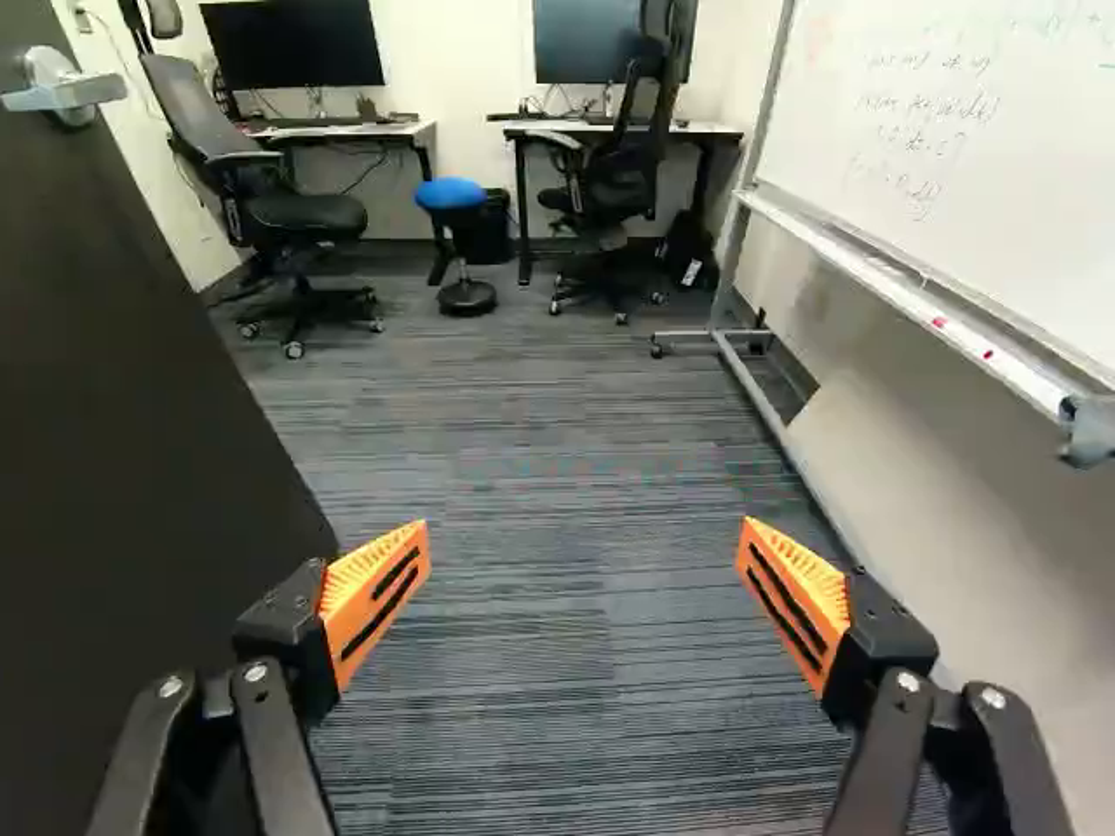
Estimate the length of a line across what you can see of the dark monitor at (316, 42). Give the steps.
True size ≈ 80.3 cm
Endpoints: (212, 46), (374, 41)
Size in pixels = √((374 - 212)² + (46 - 41)²) = 162 px
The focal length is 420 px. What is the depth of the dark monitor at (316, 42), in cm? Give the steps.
Distance from the camera = focal length · true size / size in pixels = 420 · 80.3 / 162 = 208.2 cm
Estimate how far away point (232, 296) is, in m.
2.286
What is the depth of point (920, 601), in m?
0.954
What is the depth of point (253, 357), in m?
1.871
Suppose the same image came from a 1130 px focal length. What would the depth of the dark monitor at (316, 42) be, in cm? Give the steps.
Distance from the camera = focal length · true size / size in pixels = 1130 · 80.3 / 162 = 560.1 cm
